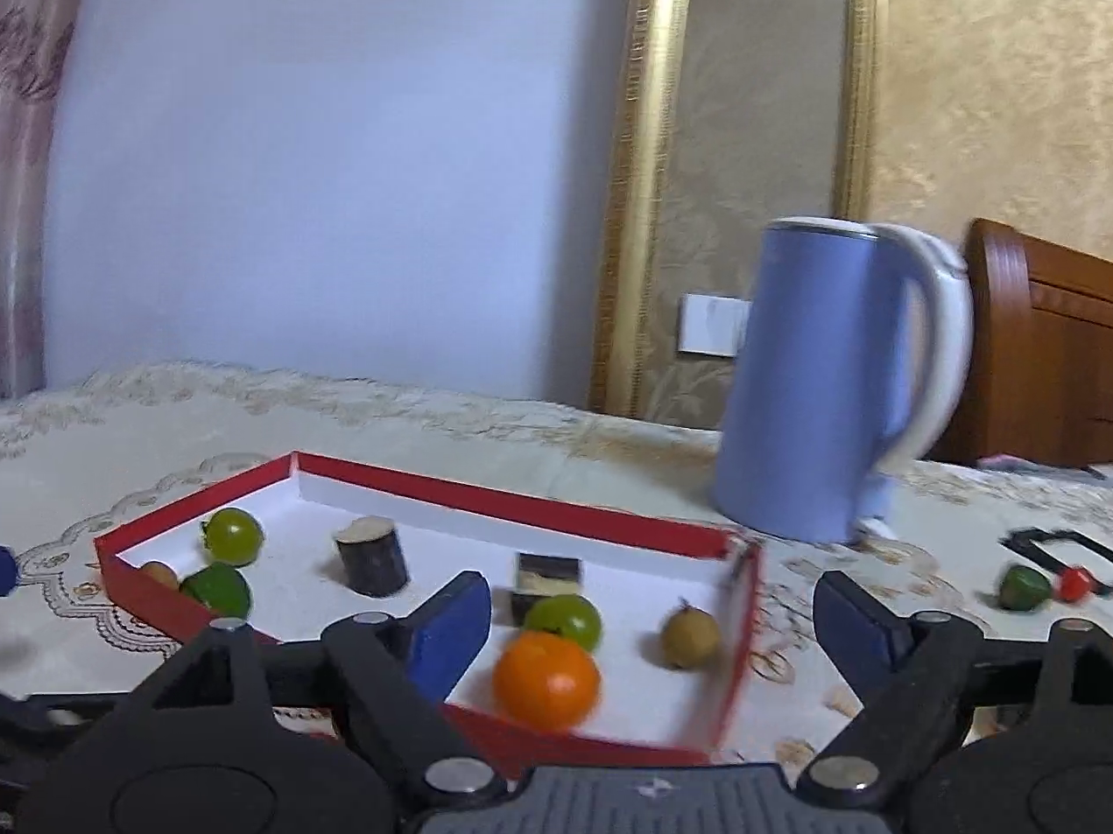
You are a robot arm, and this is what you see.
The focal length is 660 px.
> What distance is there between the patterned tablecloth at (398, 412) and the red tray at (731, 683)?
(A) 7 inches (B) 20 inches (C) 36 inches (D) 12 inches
(B) 20 inches
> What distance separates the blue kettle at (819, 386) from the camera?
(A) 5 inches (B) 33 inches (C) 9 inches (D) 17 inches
(D) 17 inches
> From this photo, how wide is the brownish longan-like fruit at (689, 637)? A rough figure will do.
1 inch
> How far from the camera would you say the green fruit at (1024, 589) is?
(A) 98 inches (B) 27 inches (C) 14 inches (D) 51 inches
(C) 14 inches
